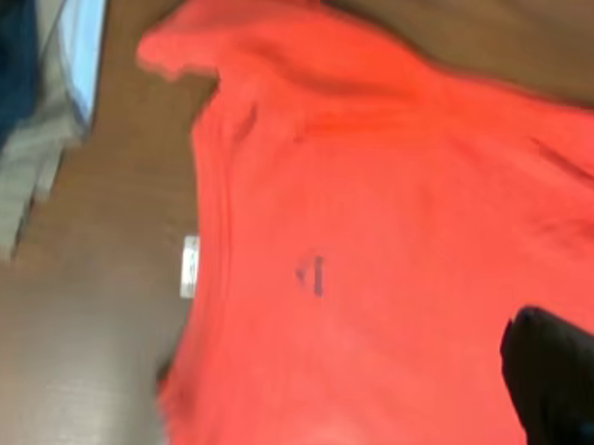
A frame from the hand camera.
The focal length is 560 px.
The side of the gripper that the red cloth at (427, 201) is on is the right.
The camera sees the red cloth at a depth of 41 cm.
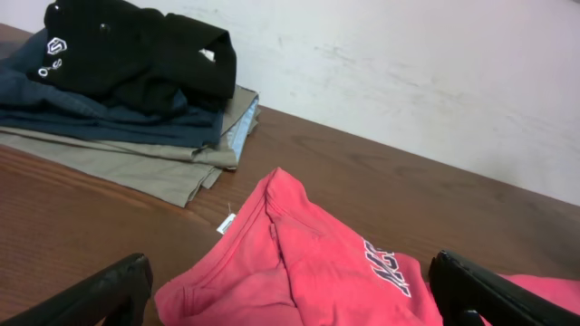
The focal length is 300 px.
The side of the gripper that the cloth at (123, 55) is on is the left.
The camera sees the cloth at (123, 55) at a depth of 35 cm.
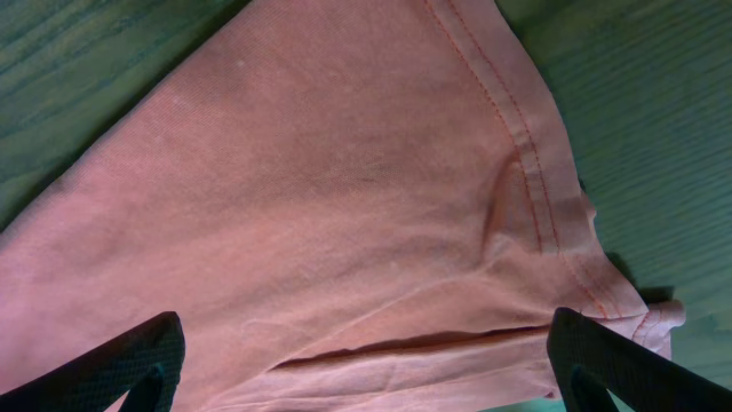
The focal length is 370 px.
The side of the gripper that the fabric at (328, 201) is on is the left.
The camera sees the fabric at a depth of 16 cm.
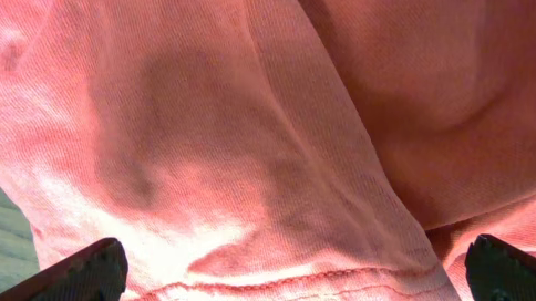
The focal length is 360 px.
The camera sees the cloth at (286, 104) at a depth of 10 cm.
